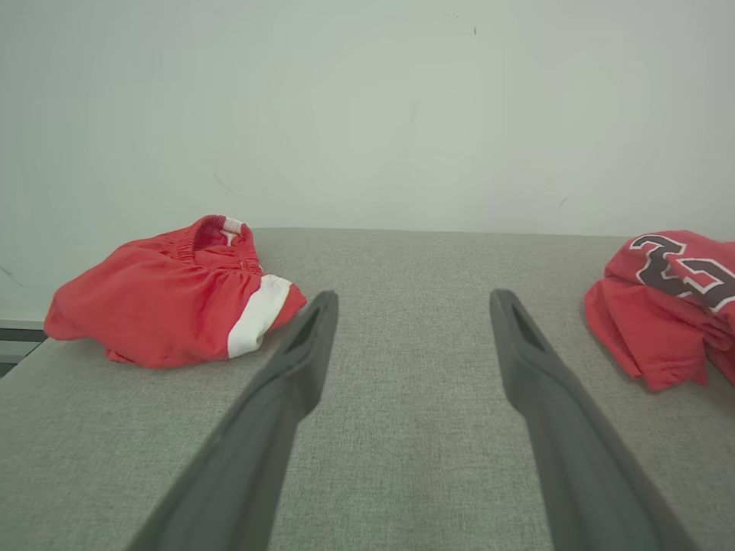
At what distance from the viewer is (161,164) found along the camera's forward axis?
2.101 feet

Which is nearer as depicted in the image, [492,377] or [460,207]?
[492,377]

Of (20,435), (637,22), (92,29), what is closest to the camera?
(20,435)

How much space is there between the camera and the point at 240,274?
0.295 m

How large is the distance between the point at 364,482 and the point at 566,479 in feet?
0.523

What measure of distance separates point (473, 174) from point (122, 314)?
523 mm

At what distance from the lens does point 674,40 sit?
0.498m

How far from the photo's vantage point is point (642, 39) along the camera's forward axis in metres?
0.504

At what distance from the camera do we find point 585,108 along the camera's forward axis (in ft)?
1.806

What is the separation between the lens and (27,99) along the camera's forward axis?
2.010 ft

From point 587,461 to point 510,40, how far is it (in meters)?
0.623

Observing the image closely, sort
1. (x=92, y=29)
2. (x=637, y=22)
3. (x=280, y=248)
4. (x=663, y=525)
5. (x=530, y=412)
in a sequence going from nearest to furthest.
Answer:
1. (x=663, y=525)
2. (x=530, y=412)
3. (x=280, y=248)
4. (x=637, y=22)
5. (x=92, y=29)

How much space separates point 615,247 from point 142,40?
0.709 m

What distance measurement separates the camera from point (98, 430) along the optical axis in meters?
0.233

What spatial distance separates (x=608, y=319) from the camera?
0.857ft

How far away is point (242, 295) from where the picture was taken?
0.278 metres

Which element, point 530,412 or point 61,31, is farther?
point 61,31

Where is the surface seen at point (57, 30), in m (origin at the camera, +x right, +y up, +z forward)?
(-0.444, 0.352, 0.568)

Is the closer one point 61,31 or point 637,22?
point 637,22

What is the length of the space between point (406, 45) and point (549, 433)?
1.962 feet

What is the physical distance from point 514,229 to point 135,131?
64.2 cm

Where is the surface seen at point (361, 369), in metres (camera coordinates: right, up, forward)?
(-0.003, -0.066, 0.257)

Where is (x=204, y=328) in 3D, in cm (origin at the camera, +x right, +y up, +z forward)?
(-10.8, -3.6, 26.0)
